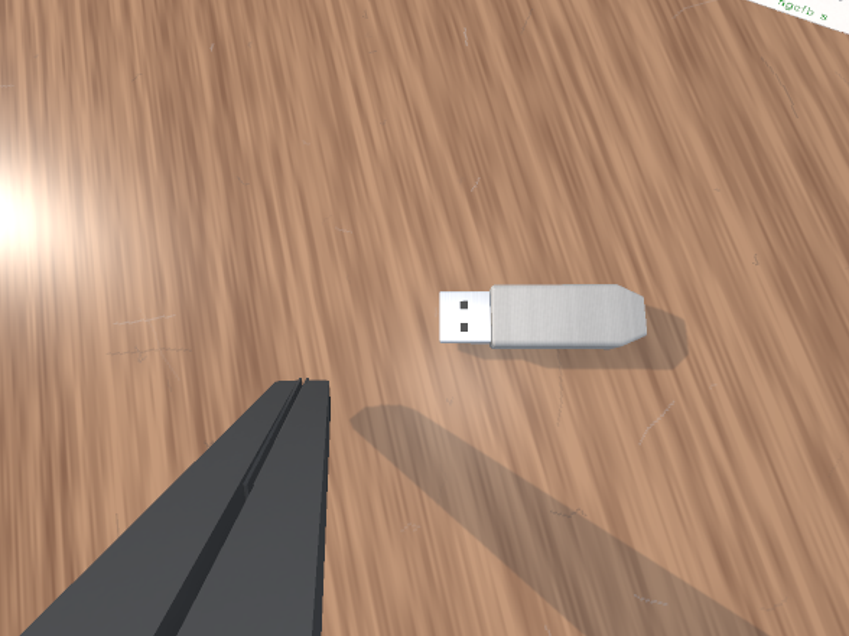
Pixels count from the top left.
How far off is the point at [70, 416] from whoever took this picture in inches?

4

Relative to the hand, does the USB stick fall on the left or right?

right

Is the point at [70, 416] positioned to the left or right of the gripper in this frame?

left

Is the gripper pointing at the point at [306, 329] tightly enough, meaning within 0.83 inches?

Yes.

